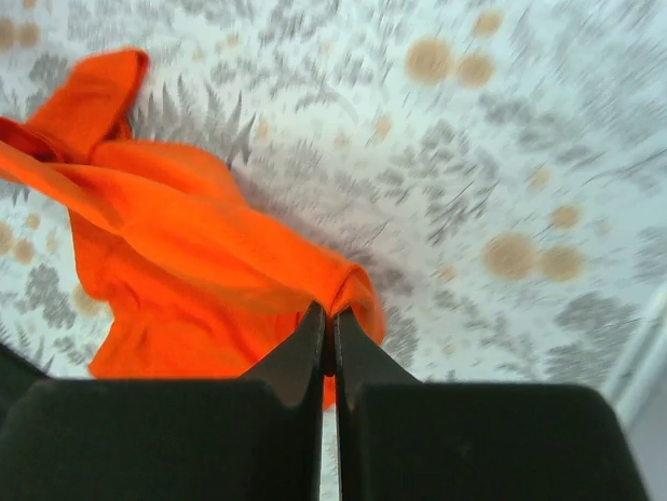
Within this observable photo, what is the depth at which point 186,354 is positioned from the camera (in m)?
0.365

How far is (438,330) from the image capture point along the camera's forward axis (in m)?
0.374

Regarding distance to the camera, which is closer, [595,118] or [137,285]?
[595,118]

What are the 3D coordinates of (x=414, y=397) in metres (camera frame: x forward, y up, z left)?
(0.033, -0.011, -0.006)

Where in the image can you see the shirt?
(174, 259)

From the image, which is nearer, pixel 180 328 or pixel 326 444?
pixel 326 444

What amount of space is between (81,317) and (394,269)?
14.16 inches

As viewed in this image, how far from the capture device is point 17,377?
507 millimetres

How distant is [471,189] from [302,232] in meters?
0.157

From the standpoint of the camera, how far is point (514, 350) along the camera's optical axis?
14.07 inches

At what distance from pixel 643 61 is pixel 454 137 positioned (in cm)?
15.0

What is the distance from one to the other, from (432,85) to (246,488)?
15.09 inches

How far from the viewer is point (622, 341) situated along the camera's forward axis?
0.335m

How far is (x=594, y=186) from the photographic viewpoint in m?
0.337

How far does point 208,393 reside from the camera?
0.033 metres

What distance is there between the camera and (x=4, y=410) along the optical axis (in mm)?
515

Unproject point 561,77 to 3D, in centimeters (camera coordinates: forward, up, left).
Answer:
(34.0, 14.0, -18.5)

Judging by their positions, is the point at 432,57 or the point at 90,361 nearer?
the point at 432,57
